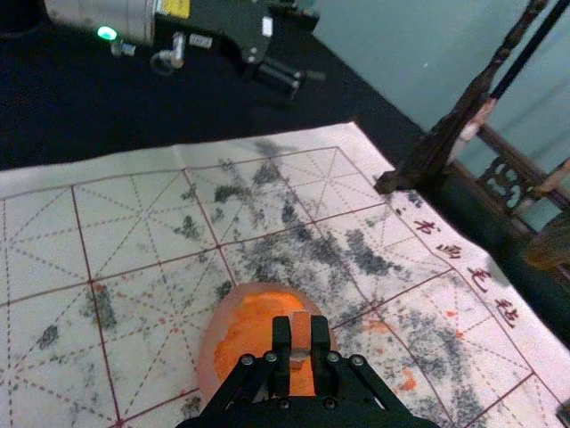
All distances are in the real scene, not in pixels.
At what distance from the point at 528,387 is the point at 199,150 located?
0.364 metres

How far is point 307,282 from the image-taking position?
297 mm

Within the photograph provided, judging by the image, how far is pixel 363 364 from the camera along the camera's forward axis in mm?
131

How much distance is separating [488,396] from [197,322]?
0.223 metres

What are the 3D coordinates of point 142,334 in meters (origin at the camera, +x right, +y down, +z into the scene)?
(-0.096, 0.082, 0.237)

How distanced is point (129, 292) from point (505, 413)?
0.947 feet

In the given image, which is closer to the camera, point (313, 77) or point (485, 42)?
point (313, 77)

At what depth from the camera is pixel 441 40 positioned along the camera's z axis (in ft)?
1.539

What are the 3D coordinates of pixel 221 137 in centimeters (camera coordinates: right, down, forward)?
(-7.0, -8.7, 40.1)

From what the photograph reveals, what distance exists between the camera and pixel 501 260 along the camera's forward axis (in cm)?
35.8

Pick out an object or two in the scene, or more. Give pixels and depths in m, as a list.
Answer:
- block (301, 334): 0.149 m
- orange ink (259, 320): 0.248 m

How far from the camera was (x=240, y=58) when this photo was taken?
29.2cm

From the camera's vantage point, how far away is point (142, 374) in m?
0.221

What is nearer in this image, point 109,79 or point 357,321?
point 357,321

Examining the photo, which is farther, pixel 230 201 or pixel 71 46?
pixel 71 46

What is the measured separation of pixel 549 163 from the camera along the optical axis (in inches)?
15.38

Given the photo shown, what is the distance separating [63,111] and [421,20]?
1.545 feet

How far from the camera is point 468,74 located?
1.472ft
